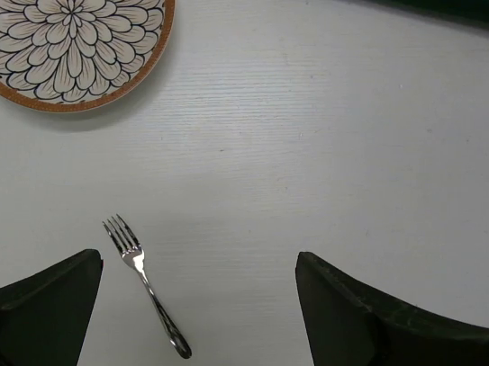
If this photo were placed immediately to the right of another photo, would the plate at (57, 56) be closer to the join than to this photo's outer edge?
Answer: yes
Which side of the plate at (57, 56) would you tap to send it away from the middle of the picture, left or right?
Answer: right
